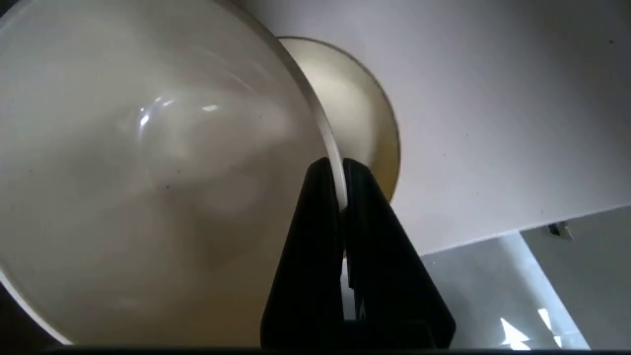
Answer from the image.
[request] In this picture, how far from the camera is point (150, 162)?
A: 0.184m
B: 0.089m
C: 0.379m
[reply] A
